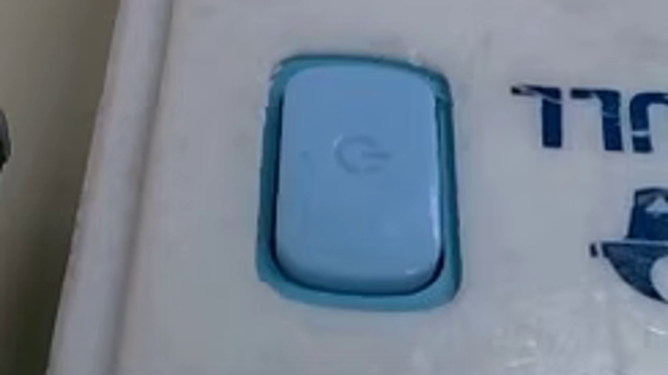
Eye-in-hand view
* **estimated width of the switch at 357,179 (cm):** 1.3
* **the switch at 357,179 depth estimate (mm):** 71
